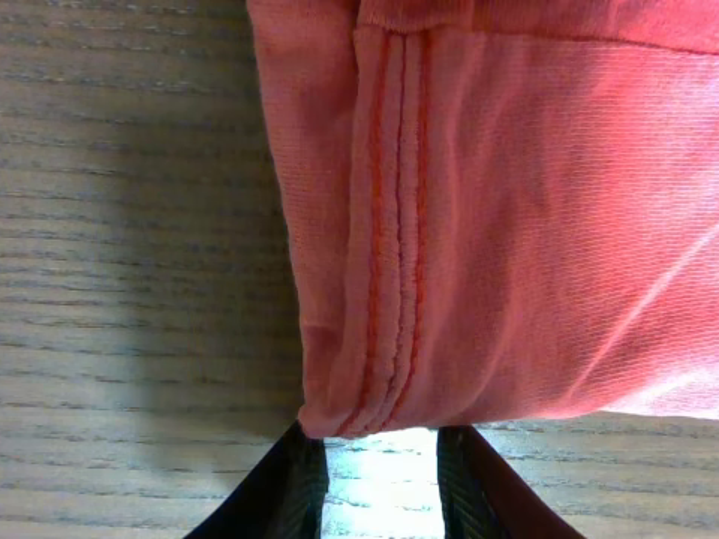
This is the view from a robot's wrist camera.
Prompt: sideways offset the orange-red garment at x=566, y=163 vs gripper
Report lengths in centimetres. No need to be exact.
Response: right 3

Prompt: what's the forward distance to the orange-red garment at x=566, y=163 from the fingertips along the tool axis
Report lengths in centimetres. No need to be exact. Number only.
Response: 1

Prompt: In the wrist cam view, is the orange-red garment at x=566, y=163 up or down from where the gripper points, and by how much? Report lengths in centimetres. No need to be exact.
Response: up 5

